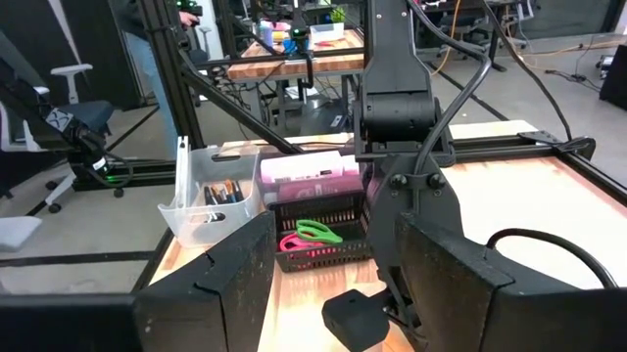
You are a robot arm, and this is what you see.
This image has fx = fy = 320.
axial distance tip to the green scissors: 32.2 cm.
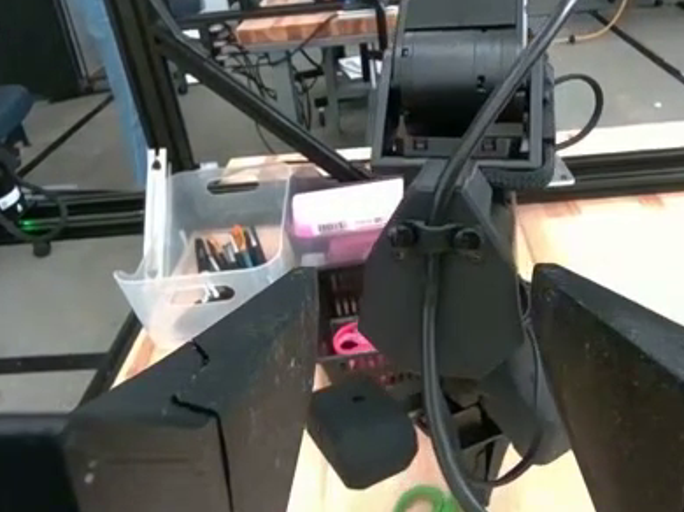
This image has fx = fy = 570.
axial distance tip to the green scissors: 17.9 cm.
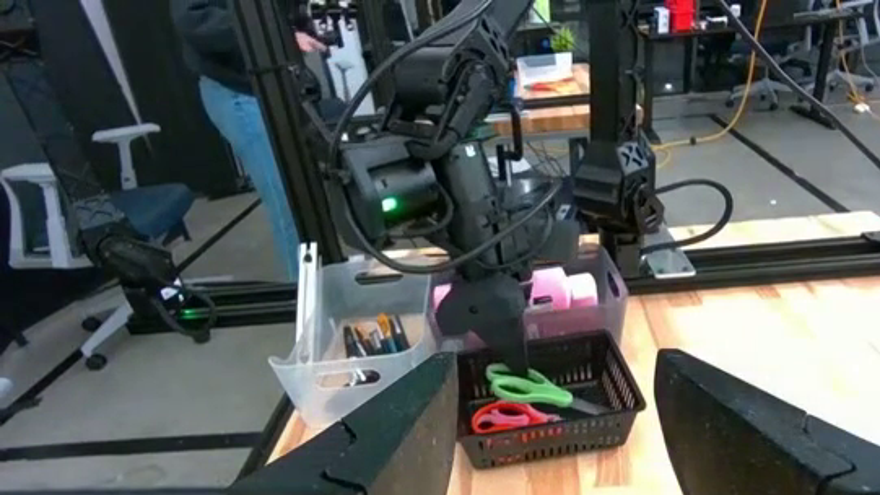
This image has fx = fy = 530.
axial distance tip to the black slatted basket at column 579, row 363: 35.7 cm.
